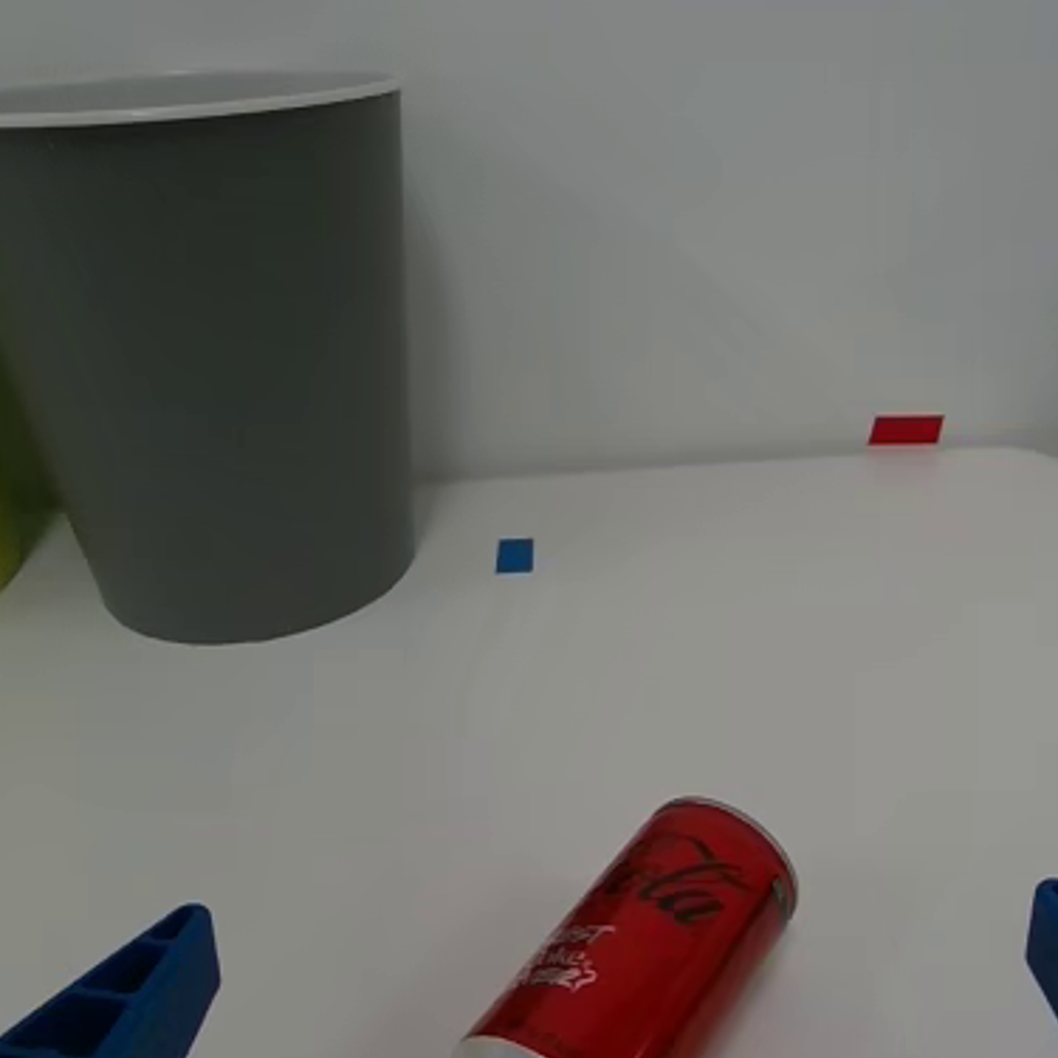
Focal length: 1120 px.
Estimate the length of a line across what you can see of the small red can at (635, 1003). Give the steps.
Physical size ~ 4.9 cm
Endpoints: (542, 946), (704, 1045)
Size in the image = sqrt((704 - 542)**2 + (1045 - 946)**2) = 190 px
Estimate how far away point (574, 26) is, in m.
0.55
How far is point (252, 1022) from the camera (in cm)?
32.8
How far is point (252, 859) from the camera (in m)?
0.39
